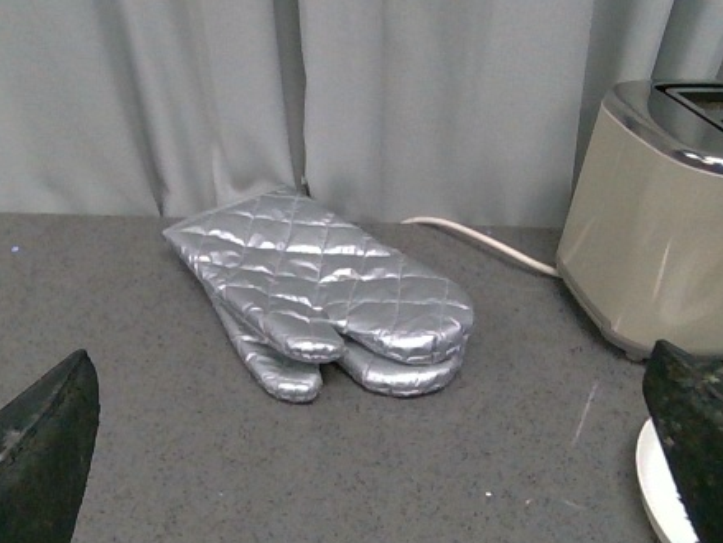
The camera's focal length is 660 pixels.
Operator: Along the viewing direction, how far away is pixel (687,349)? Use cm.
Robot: Its depth is about 52.4 centimetres.
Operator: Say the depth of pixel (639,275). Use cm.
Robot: Depth: 50.6 centimetres.
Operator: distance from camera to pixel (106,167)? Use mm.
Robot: 635 millimetres.
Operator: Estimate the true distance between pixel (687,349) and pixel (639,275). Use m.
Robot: They're about 0.072 metres apart.
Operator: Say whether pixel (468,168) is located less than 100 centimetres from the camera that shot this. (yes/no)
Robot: yes
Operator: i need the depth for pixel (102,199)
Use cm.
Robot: I'd say 65.7 centimetres.
